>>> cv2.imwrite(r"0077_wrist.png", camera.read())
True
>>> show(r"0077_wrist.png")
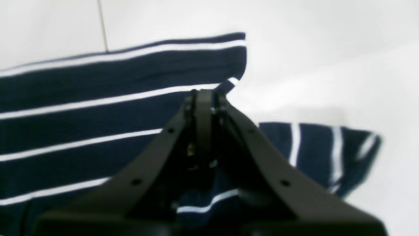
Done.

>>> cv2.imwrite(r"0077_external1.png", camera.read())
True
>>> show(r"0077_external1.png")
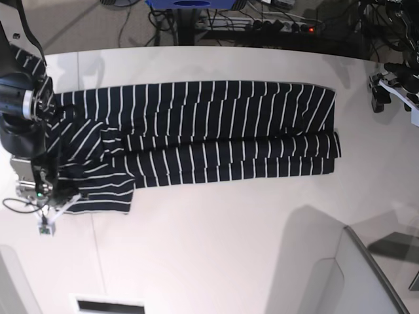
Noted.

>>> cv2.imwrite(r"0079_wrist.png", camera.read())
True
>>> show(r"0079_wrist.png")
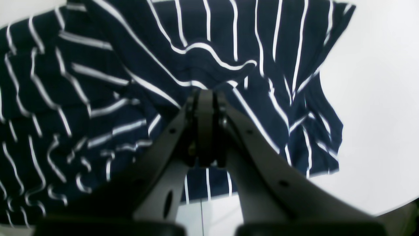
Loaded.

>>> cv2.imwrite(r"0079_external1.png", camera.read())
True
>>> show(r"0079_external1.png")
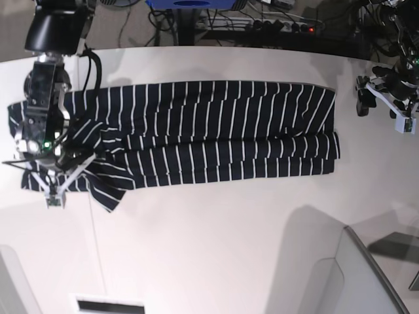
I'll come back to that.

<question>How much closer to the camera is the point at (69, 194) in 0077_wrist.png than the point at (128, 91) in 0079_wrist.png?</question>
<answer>71 millimetres</answer>
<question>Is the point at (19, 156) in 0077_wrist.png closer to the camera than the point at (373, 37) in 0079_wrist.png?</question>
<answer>yes</answer>
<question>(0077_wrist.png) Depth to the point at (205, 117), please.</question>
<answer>94 millimetres</answer>
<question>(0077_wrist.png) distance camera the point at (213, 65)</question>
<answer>121 millimetres</answer>
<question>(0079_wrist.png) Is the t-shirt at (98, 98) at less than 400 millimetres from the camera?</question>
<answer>yes</answer>
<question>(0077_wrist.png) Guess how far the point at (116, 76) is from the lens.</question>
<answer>113 millimetres</answer>
